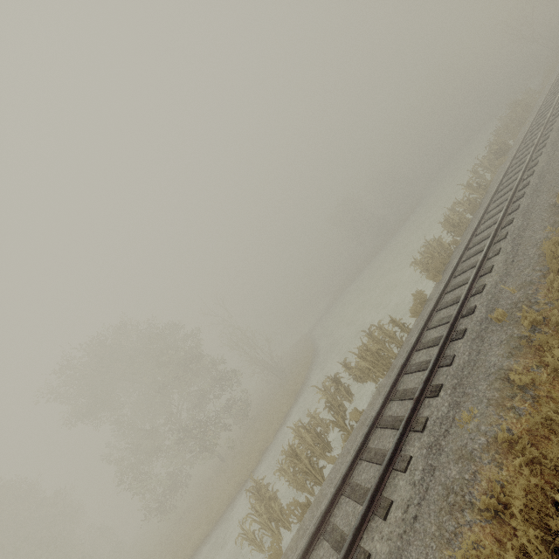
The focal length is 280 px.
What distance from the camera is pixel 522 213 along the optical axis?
34.6ft

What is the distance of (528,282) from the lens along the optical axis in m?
7.52

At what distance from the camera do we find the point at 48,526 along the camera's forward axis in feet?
79.8

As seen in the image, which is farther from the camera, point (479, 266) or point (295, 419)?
point (295, 419)

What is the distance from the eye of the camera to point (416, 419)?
22.8ft

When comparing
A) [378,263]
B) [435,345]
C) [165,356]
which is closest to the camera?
[435,345]

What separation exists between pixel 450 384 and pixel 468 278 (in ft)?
16.4

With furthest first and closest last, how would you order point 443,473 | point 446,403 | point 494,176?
1. point 494,176
2. point 446,403
3. point 443,473

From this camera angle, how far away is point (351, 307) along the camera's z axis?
33750 mm

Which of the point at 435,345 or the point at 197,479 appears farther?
the point at 197,479

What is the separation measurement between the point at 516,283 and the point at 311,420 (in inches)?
343

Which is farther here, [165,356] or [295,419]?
[165,356]

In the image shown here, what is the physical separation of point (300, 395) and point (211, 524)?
9.78 meters

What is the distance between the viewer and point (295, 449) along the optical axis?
33.4 ft

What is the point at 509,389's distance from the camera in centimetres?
572

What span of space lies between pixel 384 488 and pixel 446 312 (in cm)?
617

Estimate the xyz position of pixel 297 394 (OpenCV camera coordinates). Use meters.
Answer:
(1.51, 9.66, 23.50)

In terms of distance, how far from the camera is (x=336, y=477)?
8.43 meters

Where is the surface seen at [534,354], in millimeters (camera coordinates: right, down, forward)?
(5470, 1599, 5984)

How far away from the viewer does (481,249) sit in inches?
437
